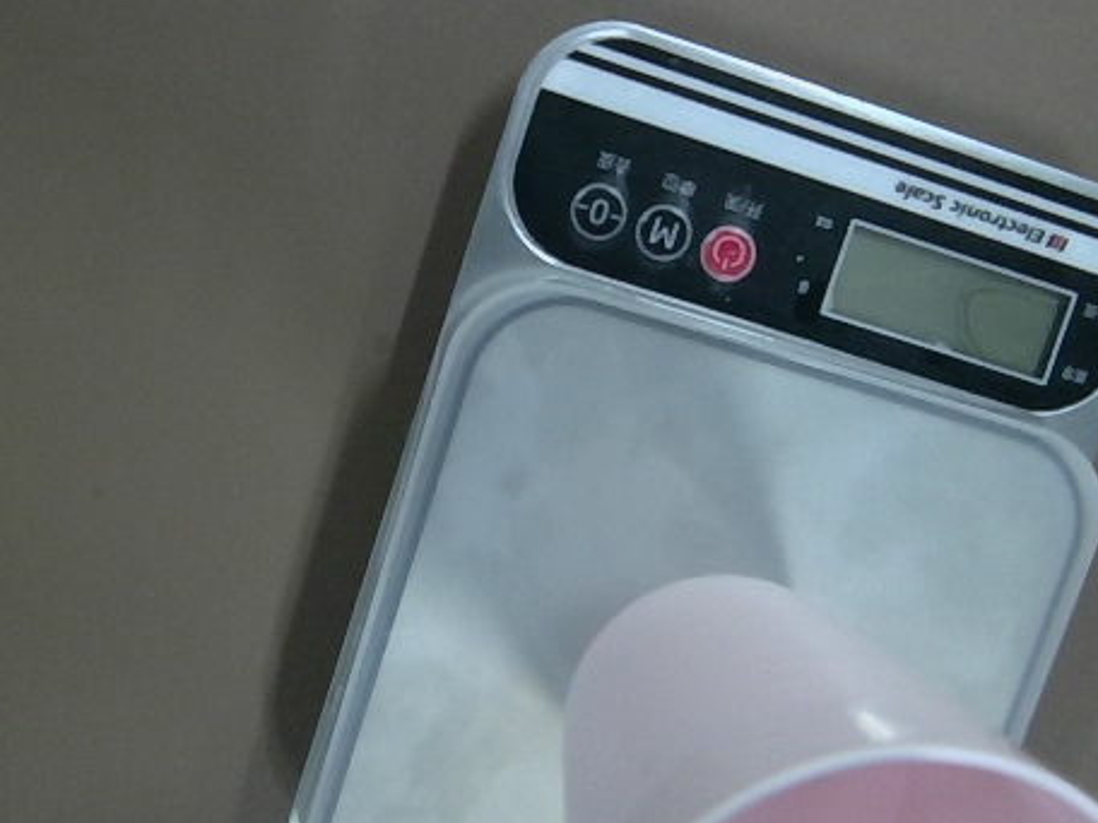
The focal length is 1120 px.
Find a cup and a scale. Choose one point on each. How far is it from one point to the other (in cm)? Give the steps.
Cup: pixel (766, 773), depth ≈ 14.6 cm
Scale: pixel (798, 335), depth ≈ 24.0 cm
Offset in the image plane ≈ 6.5 cm
Depth offset = 24.0 - 14.6 = 9.4 cm
Straight-line distance = √(offset in the image plane² + depth offset²) = √(6.5² + 9.4²) = 11.4 cm
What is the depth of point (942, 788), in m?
0.195
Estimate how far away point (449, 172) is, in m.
0.251
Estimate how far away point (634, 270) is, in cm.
23.5
